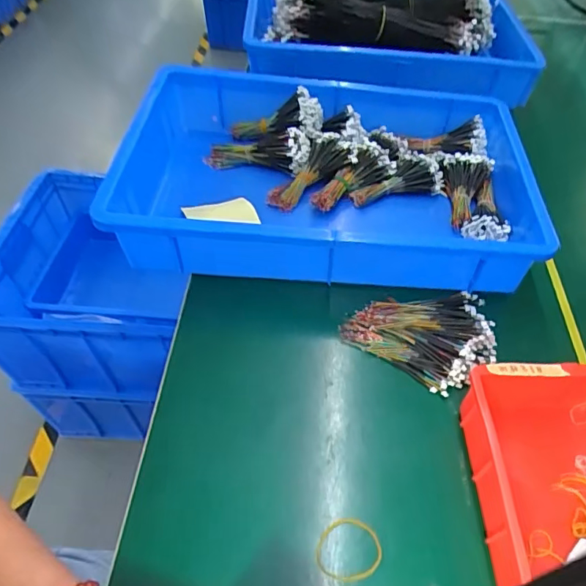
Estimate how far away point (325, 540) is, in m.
0.35
